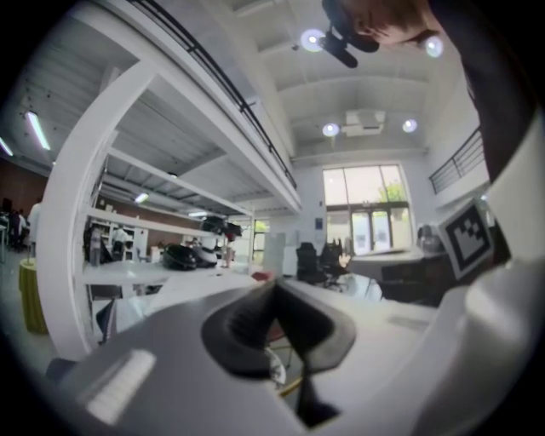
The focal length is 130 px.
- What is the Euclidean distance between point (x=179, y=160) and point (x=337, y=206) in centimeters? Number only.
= 537
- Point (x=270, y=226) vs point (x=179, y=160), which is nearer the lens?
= point (x=179, y=160)
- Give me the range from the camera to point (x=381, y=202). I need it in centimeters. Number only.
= 418
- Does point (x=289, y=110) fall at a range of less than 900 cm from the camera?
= Yes.
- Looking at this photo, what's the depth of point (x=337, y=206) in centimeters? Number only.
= 488
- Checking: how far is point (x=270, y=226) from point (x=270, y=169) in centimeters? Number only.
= 321
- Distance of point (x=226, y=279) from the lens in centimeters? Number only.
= 102
